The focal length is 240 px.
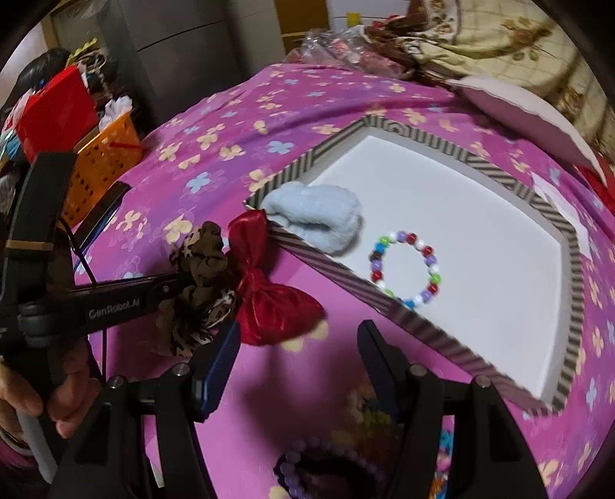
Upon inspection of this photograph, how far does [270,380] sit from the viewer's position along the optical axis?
0.153 metres

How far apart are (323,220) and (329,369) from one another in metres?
0.109

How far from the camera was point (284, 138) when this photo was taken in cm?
32.3

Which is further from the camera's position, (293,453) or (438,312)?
(438,312)

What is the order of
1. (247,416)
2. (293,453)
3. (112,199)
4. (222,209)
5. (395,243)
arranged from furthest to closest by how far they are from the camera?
(112,199) > (222,209) > (395,243) > (247,416) > (293,453)

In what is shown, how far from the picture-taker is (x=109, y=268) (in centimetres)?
24.0

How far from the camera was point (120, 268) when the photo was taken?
23.5 cm

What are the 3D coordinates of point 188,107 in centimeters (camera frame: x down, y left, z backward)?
(-85.7, 59.8, -99.1)

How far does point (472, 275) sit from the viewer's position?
0.165m

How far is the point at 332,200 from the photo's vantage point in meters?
0.178

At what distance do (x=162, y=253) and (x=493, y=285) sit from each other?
338mm

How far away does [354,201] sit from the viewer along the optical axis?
179 mm

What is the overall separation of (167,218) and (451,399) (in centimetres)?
32.2

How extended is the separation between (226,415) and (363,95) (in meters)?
0.583

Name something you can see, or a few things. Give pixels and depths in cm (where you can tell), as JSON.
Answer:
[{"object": "purple bead bracelet", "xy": [307, 468]}, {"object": "red bow", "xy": [268, 307], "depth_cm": 16.6}, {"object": "brown scrunchie", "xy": [207, 257], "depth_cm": 15.4}, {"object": "multicolour bead bracelet", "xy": [377, 264]}, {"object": "orange basket", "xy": [100, 164]}, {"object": "tray", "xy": [338, 264], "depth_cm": 15.2}]

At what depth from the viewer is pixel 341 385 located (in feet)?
0.472

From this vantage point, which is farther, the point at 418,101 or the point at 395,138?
the point at 418,101

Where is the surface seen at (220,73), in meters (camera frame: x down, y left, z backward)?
(-1.098, 0.440, -0.982)
